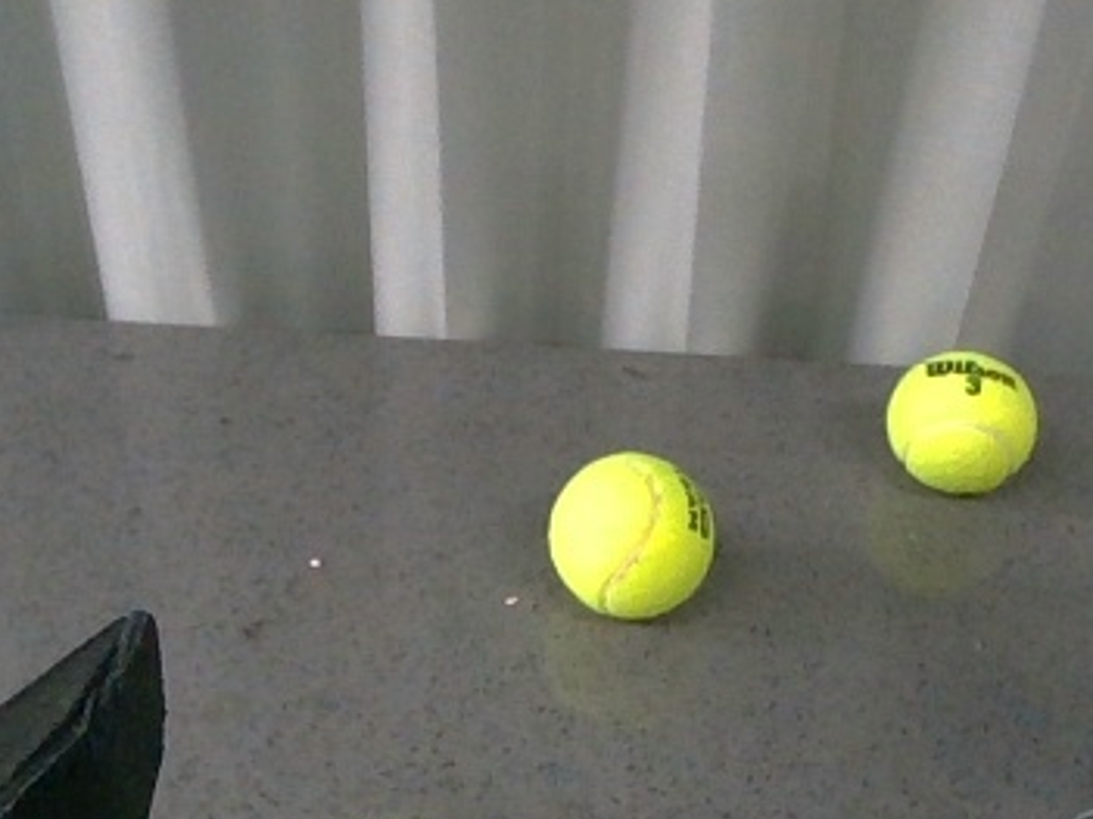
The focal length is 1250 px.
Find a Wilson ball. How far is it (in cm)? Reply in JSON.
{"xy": [627, 521], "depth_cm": 48.8}
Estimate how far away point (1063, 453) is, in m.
0.653
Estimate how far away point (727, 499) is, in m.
0.597
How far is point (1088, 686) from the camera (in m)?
0.494
